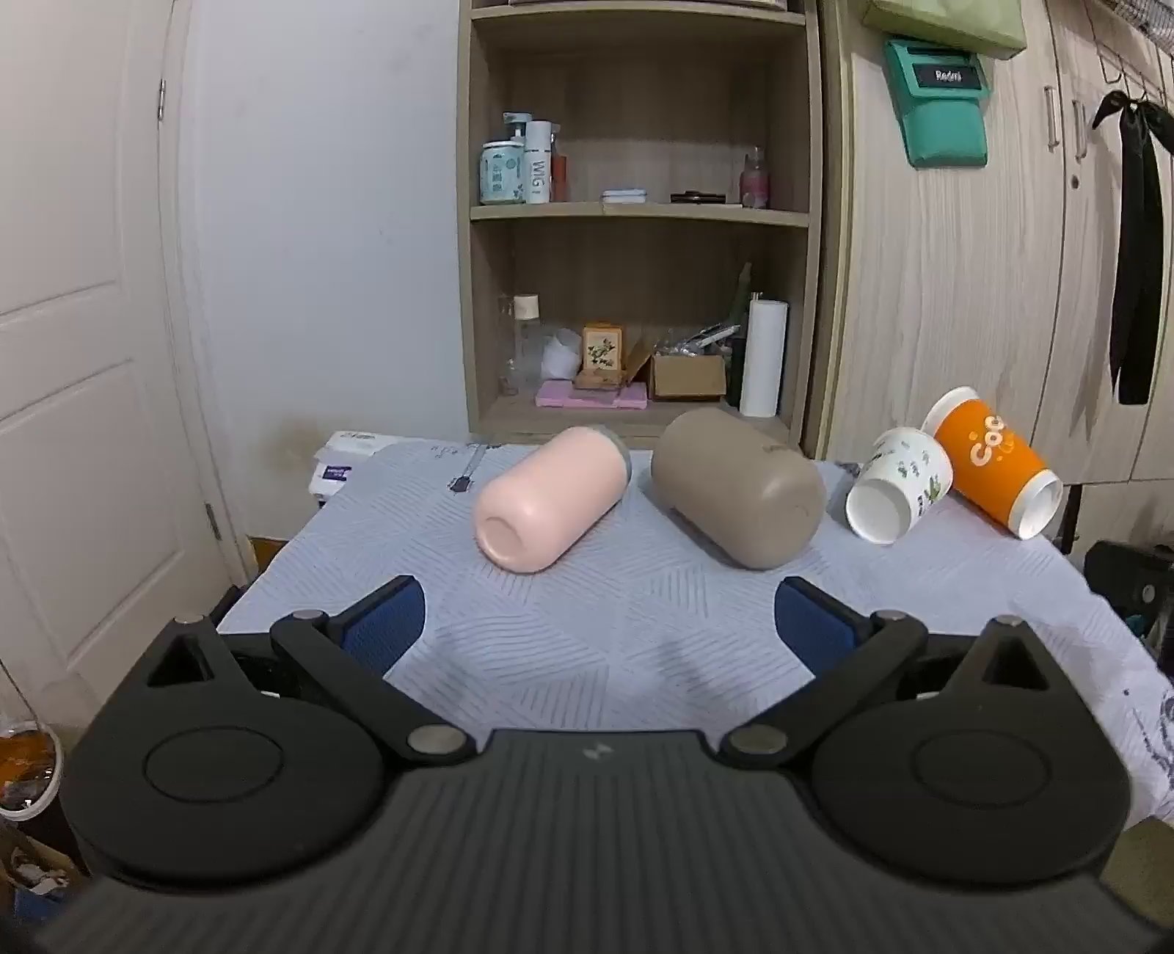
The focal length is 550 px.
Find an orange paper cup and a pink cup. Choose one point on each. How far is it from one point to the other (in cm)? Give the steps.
Orange paper cup: at (1000, 475), depth: about 35.2 cm
Pink cup: at (532, 511), depth: about 30.3 cm
Offset across the image: about 36.1 cm
Depth offset = 35.2 - 30.3 = 4.9 cm
Straight-line distance = sqrt(offset across the image^2 + depth offset^2) = sqrt(36.1^2 + 4.9^2) = 36.4 cm
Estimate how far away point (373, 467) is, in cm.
46.0
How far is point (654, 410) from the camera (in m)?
0.849
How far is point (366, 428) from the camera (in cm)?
120.9
